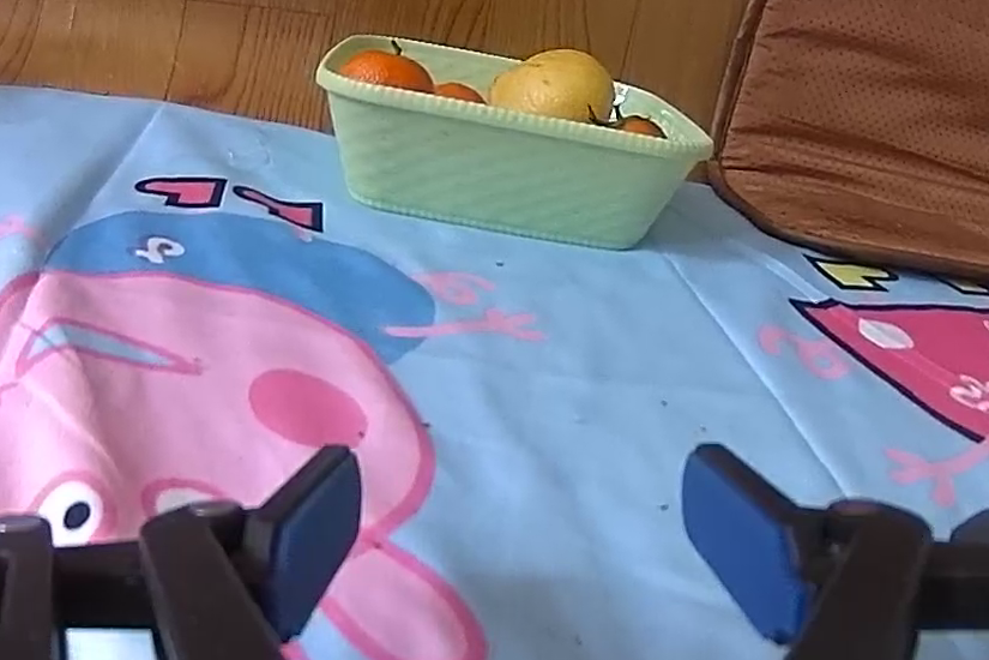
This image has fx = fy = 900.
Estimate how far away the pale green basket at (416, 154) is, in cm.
37.2
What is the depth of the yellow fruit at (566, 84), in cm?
44.2
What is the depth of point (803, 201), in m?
0.511
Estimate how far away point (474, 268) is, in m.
0.329
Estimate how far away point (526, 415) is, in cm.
24.6
